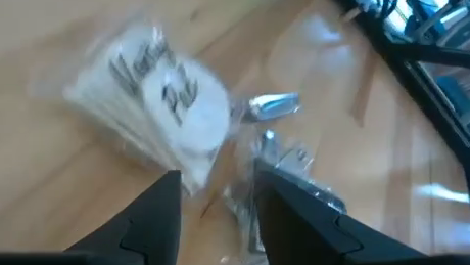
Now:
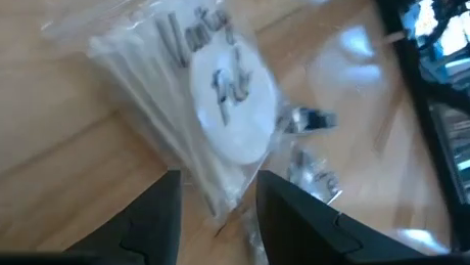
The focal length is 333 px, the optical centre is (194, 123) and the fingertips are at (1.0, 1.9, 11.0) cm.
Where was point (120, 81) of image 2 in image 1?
[92, 113]
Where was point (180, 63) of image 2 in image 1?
[132, 89]
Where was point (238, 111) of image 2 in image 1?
[190, 113]
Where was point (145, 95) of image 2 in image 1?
[113, 119]
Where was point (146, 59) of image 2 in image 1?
[107, 93]
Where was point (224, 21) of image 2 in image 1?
[165, 50]
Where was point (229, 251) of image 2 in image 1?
[218, 225]
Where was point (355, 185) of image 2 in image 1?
[336, 155]
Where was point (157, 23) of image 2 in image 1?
[111, 64]
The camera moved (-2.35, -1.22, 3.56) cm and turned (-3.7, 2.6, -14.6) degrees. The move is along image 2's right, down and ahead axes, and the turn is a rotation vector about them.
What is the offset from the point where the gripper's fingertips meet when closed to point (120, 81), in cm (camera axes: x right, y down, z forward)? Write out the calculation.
In image 1: (92, 113)
Lens distortion: small
With the camera's turn undone = (92, 113) rotated by (3.7, -2.6, 14.6) degrees = (83, 63)
Disparity in x = 83 − 120 = -37 px
Pixels from centre = 83 − 194 = -111 px
Depth = (focal length × move right − pixels from centre × move ahead) ÷ disparity = (333 × (-2.35) − (-111) × 3.56) ÷ (-37) = (-782.55 − (-395.16)) ÷ (-37) = -387.39 ÷ (-37) = 10.5 cm
Right of the camera = (x − centre x) × depth ÷ focal length = (120 − 194) × 10.5 ÷ 333 = -2.3 cm
Down from the camera = (y − centre y) × depth ÷ focal length = (81 − 123) × 10.5 ÷ 333 = -1.3 cm
Offset = (right, down, depth) − fingertips = (-2.3, -1.3, 10.5) − (1.0, 1.9, 11.0) = (-3.3, -3.2, -0.5) cm
Would closing now pinch that exact spot? no
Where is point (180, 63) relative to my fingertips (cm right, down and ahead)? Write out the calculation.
In image 1: (132, 89)
Lens distortion: small
With the camera's turn undone = (132, 89) rotated by (3.7, -2.6, 14.6) degrees = (129, 50)
Disparity in x = 129 − 180 = -51 px
Pixels from centre = 129 − 194 = -65 px
Depth = (focal length × move right − pixels from centre × move ahead) ÷ disparity = (333 × (-2.35) − (-65) × 3.56) ÷ (-51) = (-782.55 − (-231.4)) ÷ (-51) = -551.15 ÷ (-51) = 10.8 cm
Right of the camera = (x − centre x) × depth ÷ focal length = (180 − 194) × 10.8 ÷ 333 = -0.5 cm
Down from the camera = (y − centre y) × depth ÷ focal length = (63 − 123) × 10.8 ÷ 333 = -1.9 cm
Offset = (right, down, depth) − fingertips = (-0.5, -1.9, 10.8) − (1.0, 1.9, 11.0) = (-1.5, -3.8, -0.2) cm
Would closing now pinch that exact spot? no
